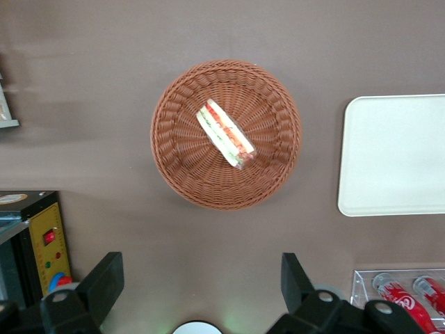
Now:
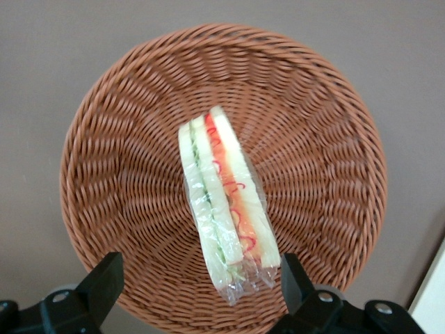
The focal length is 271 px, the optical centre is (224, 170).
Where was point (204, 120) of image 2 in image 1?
[206, 107]
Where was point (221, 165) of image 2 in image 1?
[220, 123]
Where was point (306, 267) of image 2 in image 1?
[278, 159]
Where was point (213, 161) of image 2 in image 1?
[216, 122]
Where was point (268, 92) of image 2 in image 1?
[230, 83]
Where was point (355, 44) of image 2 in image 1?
[264, 43]
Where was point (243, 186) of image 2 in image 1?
[231, 128]
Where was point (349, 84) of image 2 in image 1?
[262, 69]
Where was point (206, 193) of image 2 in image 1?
[217, 136]
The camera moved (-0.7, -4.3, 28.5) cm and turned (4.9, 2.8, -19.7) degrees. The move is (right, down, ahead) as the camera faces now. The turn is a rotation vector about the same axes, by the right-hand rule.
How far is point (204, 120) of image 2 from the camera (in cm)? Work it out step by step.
Same point in image 1: (206, 107)
Lens distortion: small
With the camera's turn undone = (206, 107) rotated by (-4.9, -2.8, 19.7) degrees = (211, 126)
Disparity in x = 211 - 204 = 7 px, too small to triangulate
Estimated depth: about 24.3 cm
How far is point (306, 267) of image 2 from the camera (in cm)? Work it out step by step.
Same point in image 1: (278, 159)
Lens distortion: small
With the camera's turn undone = (278, 159) rotated by (-4.9, -2.8, 19.7) degrees = (261, 198)
Disparity in y = 198 - 267 = -69 px
Pixels from centre = 198 - 170 = 28 px
Depth = (focal length * move down - pixels from centre * move ahead) / disparity = (271 * (-4.3) - 28 * 28.5) / (-69) = (-1165.3 - 798) / (-69) = -1963.3 / (-69) = 28.5 cm
